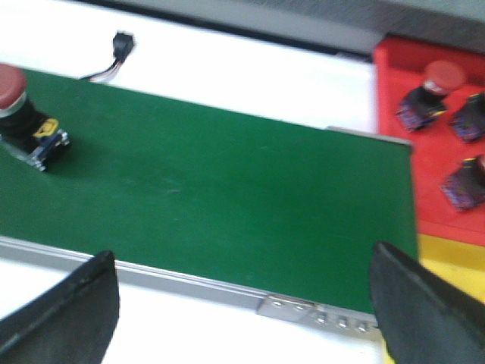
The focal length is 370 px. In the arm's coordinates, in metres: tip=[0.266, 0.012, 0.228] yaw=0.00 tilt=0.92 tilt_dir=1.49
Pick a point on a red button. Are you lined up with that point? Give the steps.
Red button: at (12, 77)
Where the gripper would land, going straight down: (220, 356)
Gap right in the image ≈ -0.133 m
Gap up in the image ≈ 0.133 m
Image right, in the arm's axes = (cos(yaw), sin(yaw)) = (cos(0.00), sin(0.00)) = (1.000, 0.000)
Image up, in the arm's axes = (-sin(yaw), cos(yaw)) = (0.000, 1.000)
Move = gap right · image right + gap up · image up = -0.133 · (1.000, 0.000) + 0.133 · (0.000, 1.000) = (-0.133, 0.133) m
New position = tip + move = (0.266, 0.012) + (-0.133, 0.133) = (0.133, 0.145) m
Length of the move = √((-0.133)² + 0.133²) = 0.188 m
Lined up (within 0.02 m)? 0.188 ≥ 0.02, so no
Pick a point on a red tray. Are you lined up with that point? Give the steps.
Red tray: at (402, 60)
Where the gripper would land, going straight down: (220, 356)
Gap right in the image ≈ 0.213 m
Gap up in the image ≈ 0.323 m
Image right, in the arm's axes = (cos(yaw), sin(yaw)) = (cos(0.00), sin(0.00)) = (1.000, 0.000)
Image up, in the arm's axes = (-sin(yaw), cos(yaw)) = (0.000, 1.000)
Move = gap right · image right + gap up · image up = 0.213 · (1.000, 0.000) + 0.323 · (0.000, 1.000) = (0.213, 0.323) m
New position = tip + move = (0.266, 0.012) + (0.213, 0.323) = (0.479, 0.335) m
Length of the move = √(0.213² + 0.323²) = 0.387 m
Lined up (within 0.02 m)? 0.387 ≥ 0.02, so no
